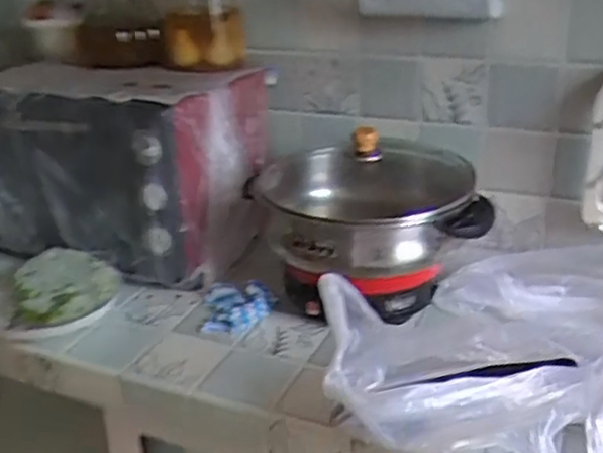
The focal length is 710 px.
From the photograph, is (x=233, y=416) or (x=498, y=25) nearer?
(x=233, y=416)

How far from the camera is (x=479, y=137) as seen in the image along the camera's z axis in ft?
3.90

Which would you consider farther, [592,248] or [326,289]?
[592,248]

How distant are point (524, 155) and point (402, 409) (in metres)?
0.57

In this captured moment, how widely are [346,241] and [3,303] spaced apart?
467mm

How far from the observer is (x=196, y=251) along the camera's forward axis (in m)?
1.06

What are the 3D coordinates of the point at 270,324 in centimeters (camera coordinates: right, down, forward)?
(-4.3, 13.3, 97.2)

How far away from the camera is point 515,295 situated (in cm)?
100.6

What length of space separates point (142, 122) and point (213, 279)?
27.6 cm

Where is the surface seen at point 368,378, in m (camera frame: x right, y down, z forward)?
(0.070, 0.159, 0.748)

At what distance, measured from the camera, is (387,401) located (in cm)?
70.4

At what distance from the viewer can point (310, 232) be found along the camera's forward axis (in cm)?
88.0

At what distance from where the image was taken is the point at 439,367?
0.77 m

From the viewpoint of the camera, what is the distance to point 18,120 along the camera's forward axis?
1.03 metres

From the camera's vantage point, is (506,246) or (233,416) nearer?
(233,416)

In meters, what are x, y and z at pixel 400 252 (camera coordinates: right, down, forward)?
(0.123, 0.032, 0.889)

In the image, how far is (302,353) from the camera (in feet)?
3.07

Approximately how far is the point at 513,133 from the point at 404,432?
565 mm

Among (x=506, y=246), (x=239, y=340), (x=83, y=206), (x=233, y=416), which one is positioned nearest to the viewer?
(x=233, y=416)

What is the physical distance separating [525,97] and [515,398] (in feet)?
1.71

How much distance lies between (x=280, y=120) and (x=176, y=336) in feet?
1.58

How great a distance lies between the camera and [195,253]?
3.481 feet

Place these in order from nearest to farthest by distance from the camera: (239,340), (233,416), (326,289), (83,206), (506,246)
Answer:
(326,289), (233,416), (239,340), (83,206), (506,246)
